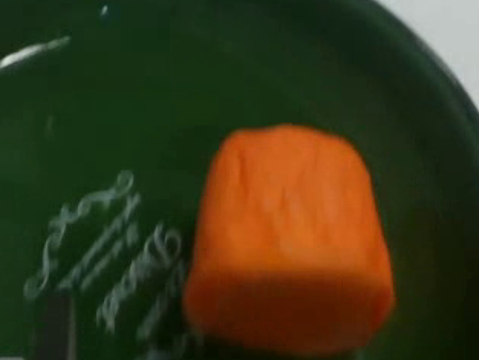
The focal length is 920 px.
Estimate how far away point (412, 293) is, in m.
0.286
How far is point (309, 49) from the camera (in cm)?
31.6
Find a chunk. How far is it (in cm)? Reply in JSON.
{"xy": [290, 239], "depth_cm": 24.0}
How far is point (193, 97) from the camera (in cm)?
32.3
